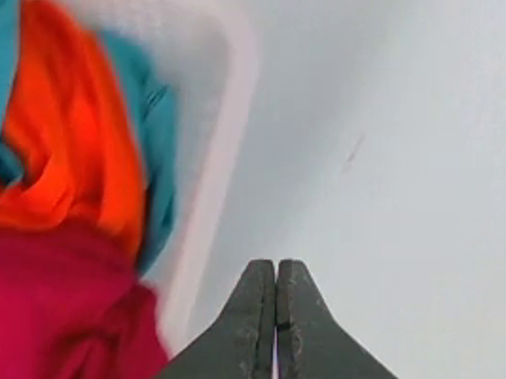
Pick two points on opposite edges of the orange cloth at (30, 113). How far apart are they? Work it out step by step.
True span: about 11.5 cm
Edge pixels: (8, 225), (54, 2)
Span in the image = sqrt((54 - 8)^2 + (225 - 2)^2) = 228 px
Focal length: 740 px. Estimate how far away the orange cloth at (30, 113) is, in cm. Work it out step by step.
Distance from the camera = focal length * true span / span in the image = 740 * 11.5 / 228 = 37.3 cm
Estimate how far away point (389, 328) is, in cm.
45.5
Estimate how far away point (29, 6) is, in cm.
36.9
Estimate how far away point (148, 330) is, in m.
0.356
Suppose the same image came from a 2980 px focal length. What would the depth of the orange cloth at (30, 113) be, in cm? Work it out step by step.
Distance from the camera = focal length * true span / span in the image = 2980 * 11.5 / 228 = 150.3 cm
